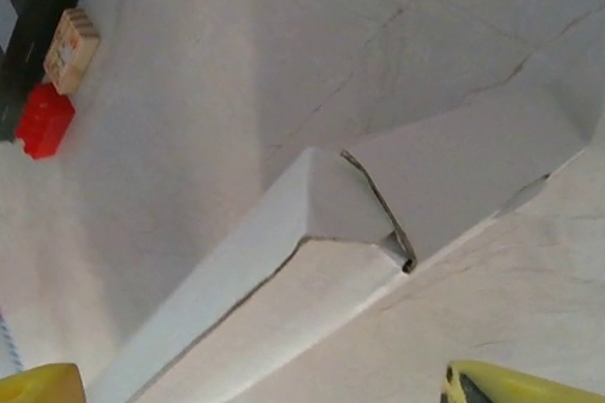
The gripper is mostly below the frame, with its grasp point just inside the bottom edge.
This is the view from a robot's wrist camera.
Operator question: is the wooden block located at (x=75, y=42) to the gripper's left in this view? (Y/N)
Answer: Y
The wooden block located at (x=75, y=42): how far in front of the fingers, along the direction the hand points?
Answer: About 0.32 meters, forward only.
